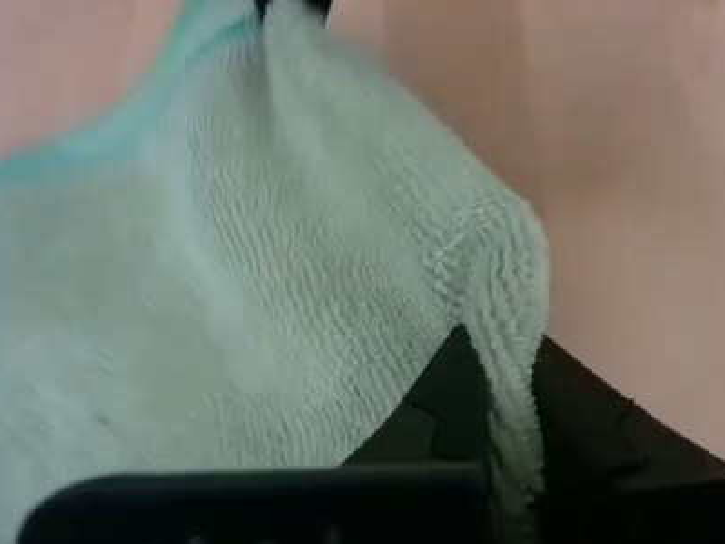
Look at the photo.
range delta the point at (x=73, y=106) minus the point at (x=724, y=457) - 8.8 centimetres
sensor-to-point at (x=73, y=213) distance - 19.2 centimetres
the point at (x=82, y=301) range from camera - 17.9 centimetres
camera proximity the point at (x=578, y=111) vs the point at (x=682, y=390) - the point at (x=682, y=390)
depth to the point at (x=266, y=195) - 16.2 centimetres
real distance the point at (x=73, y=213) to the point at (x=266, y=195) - 6.8 centimetres
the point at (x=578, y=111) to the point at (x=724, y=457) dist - 10.5 centimetres
